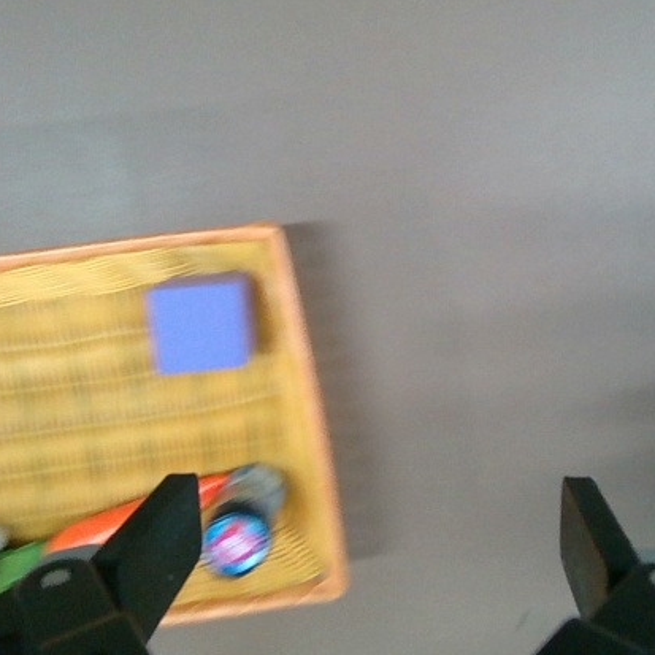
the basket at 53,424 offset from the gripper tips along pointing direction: 0.31 m.
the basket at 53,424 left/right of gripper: Left.
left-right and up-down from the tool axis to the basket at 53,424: Left by 0.28 m, down by 0.08 m.
